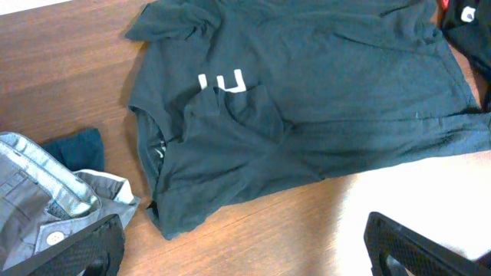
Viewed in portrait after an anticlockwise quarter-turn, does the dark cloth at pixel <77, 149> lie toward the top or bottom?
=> Bottom
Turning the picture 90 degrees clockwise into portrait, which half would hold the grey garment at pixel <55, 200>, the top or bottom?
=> Top
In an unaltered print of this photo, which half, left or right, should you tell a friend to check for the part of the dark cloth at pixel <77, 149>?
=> Left
